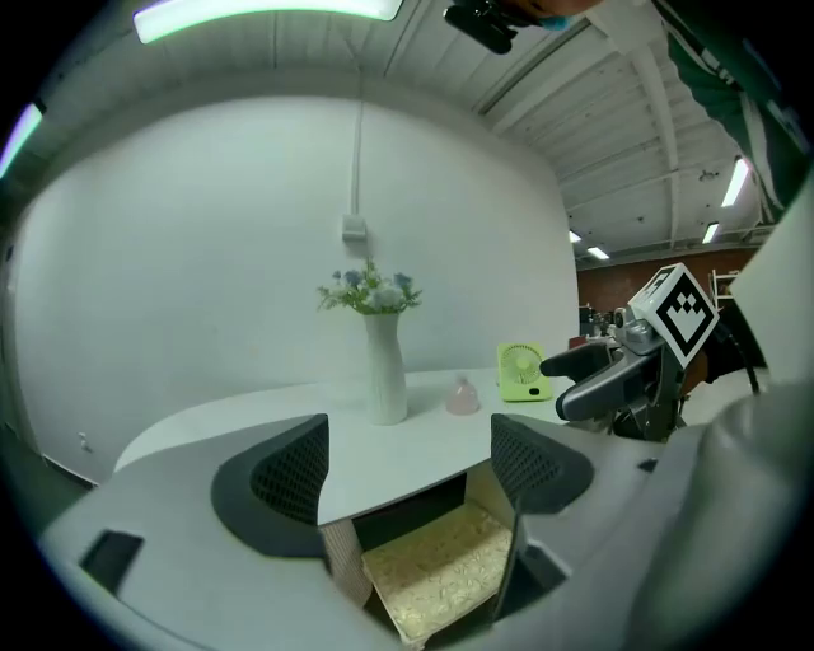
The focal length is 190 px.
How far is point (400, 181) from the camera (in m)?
0.78
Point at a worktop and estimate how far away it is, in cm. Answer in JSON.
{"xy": [261, 406], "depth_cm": 42.6}
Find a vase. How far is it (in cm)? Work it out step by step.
Location: (384, 370)
Edges: (369, 371), (403, 368)
Size in pixels = √((403 - 369)² + (371 - 368)²) = 34 px
Actual size ≈ 7.1 cm
Depth = focal length · actual size / size in pixels = 190 · 7.1 / 34 = 39.7 cm
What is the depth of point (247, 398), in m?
0.46
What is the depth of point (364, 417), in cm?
40.5
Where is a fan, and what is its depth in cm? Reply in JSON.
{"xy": [520, 373], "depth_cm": 45.3}
